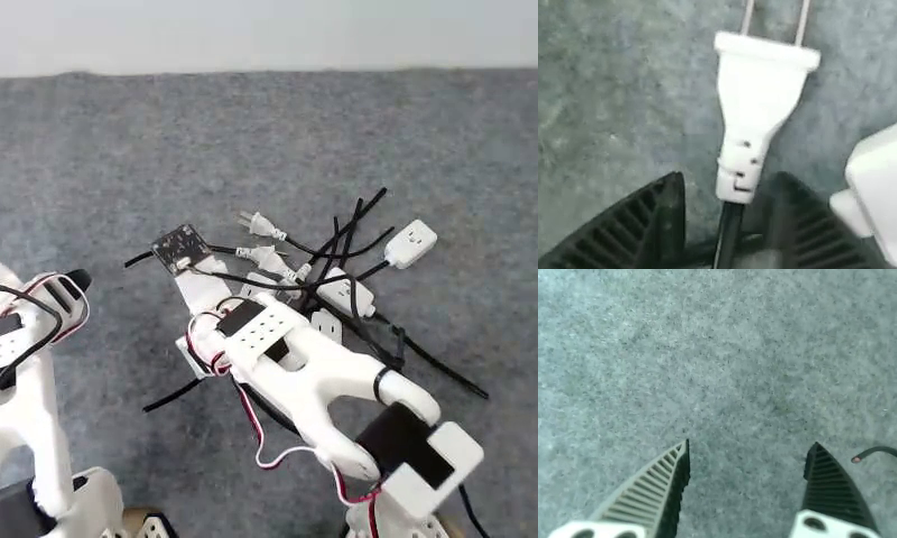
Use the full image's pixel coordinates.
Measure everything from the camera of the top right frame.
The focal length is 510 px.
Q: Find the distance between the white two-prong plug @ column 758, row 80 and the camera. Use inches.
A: I'd estimate 4.5 in.
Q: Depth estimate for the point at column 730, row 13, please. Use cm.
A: Its depth is about 12.4 cm.
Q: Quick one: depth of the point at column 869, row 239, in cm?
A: The camera is 13.0 cm from the point at column 869, row 239.
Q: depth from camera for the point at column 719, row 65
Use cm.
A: The camera is 11.6 cm from the point at column 719, row 65.
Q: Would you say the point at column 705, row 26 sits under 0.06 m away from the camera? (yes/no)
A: No
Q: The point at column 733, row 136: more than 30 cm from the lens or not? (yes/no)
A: No
